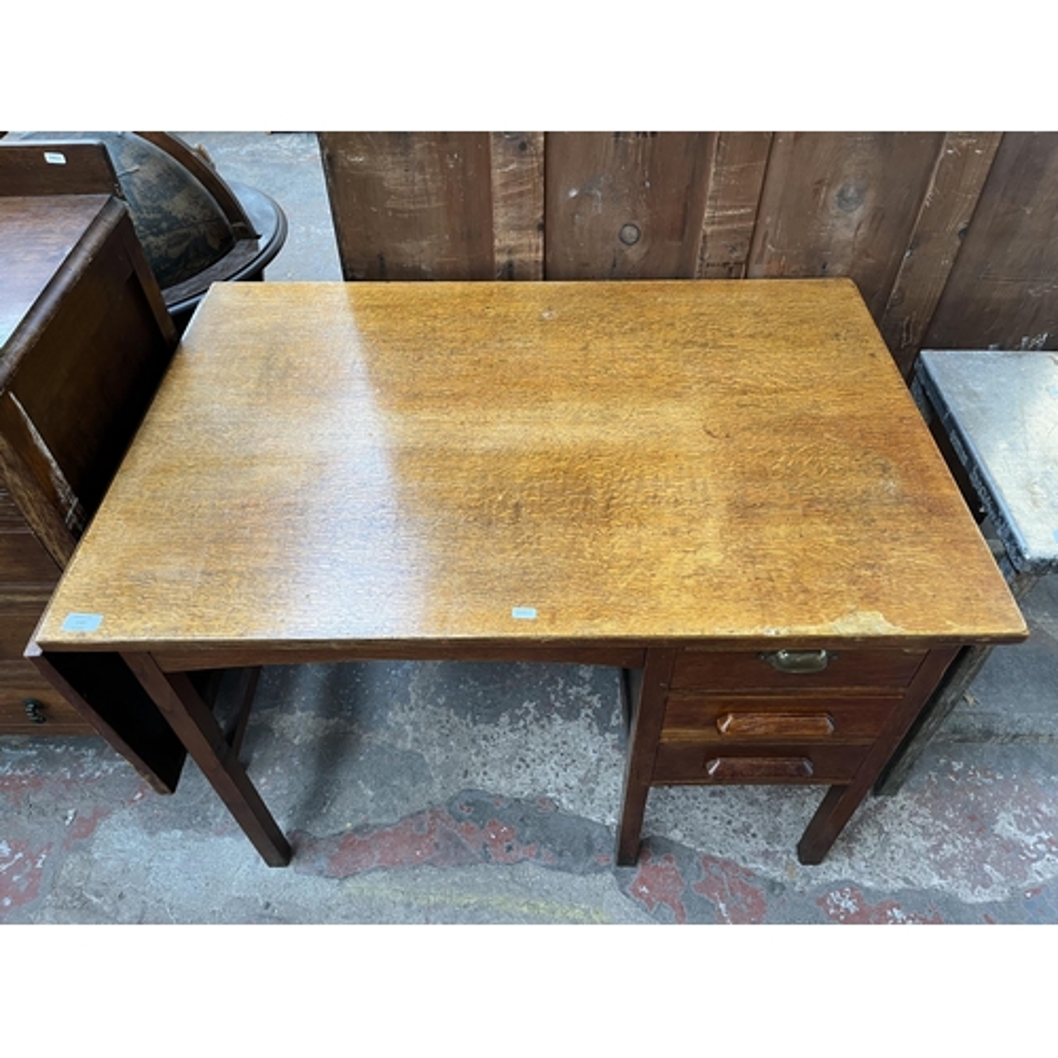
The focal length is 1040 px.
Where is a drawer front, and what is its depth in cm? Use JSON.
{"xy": [796, 669], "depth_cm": 124.9}
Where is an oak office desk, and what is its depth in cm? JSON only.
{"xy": [536, 525], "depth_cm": 129.2}
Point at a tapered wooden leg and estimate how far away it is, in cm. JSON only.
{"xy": [212, 754], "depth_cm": 142.3}
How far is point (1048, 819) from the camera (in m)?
1.76
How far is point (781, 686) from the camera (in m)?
1.30
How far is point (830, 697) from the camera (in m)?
1.32
